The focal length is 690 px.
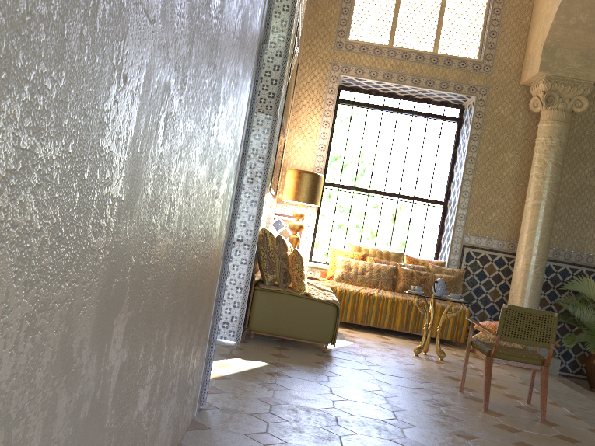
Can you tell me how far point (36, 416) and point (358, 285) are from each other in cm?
1193

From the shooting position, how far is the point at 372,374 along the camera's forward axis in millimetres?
8710

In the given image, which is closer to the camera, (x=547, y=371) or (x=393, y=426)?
(x=393, y=426)

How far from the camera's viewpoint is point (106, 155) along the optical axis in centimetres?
197

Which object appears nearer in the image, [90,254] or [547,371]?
[90,254]

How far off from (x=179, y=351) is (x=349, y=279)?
9574 mm

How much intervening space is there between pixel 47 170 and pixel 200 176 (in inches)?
86.6

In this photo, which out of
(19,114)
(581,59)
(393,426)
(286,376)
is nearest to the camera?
(19,114)

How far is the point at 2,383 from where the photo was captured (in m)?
1.47

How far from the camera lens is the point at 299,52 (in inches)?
490

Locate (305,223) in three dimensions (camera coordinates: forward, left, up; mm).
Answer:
(14249, -158, -10)

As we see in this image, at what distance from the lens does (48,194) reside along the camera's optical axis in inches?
61.7

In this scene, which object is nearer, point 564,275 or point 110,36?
point 110,36

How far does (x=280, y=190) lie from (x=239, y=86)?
949cm

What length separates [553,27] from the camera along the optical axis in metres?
13.0

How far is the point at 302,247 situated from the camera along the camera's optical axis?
14.2 meters

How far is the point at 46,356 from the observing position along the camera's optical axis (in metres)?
1.73

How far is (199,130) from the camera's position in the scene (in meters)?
3.46

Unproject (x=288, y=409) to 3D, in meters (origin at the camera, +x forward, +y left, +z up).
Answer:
(6.24, 0.08, -1.70)

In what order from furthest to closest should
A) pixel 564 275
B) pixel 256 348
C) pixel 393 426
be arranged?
1. pixel 564 275
2. pixel 256 348
3. pixel 393 426

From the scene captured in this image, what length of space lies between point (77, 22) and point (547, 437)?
6.65 m

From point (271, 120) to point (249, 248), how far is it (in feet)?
5.70

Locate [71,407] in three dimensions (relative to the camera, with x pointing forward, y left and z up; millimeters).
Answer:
(2017, 674, -550)
